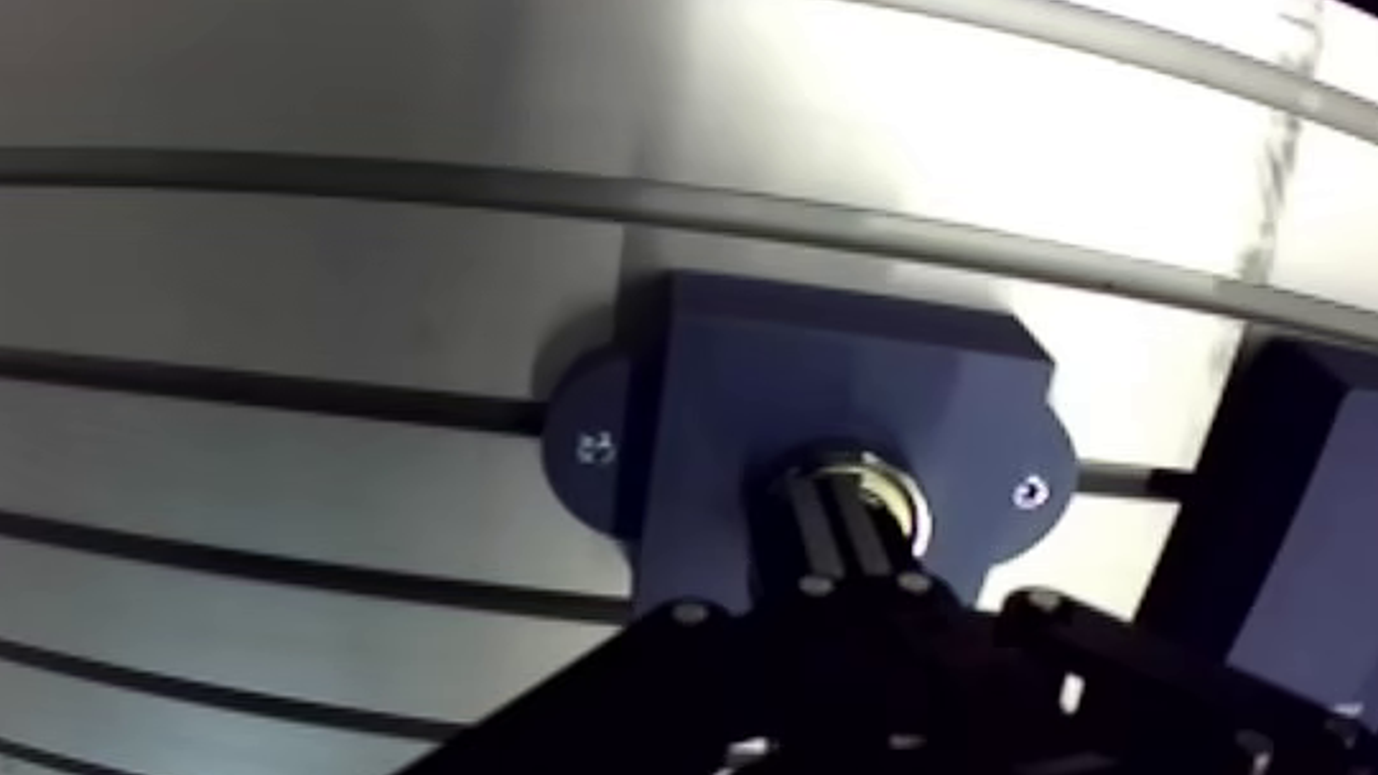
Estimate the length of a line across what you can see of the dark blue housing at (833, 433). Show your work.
Actual size ≈ 10.9 cm
Opposite edges: (541, 447), (1060, 423)
Apparent size = sqrt((1060 - 541)^2 + (447 - 423)^2) = 520 px
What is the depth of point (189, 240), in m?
0.191
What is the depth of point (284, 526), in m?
0.224
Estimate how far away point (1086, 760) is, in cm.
8.9
